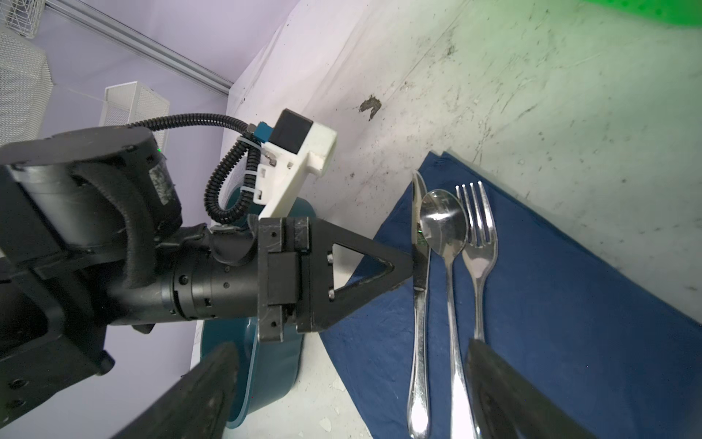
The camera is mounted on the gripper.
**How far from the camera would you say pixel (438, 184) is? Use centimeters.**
Roughly 19.7 cm

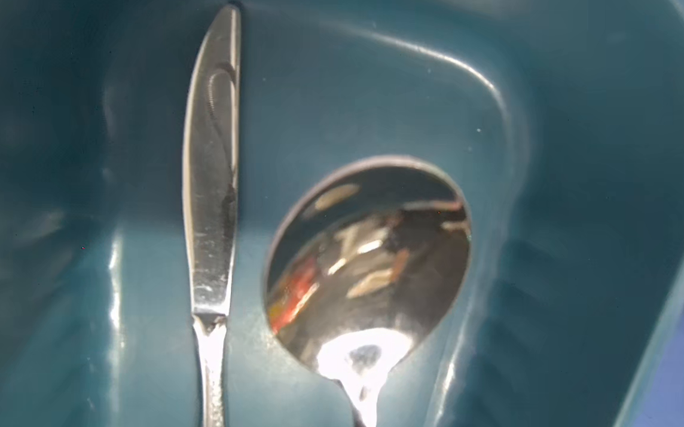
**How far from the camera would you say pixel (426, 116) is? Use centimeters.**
Roughly 14.1 cm

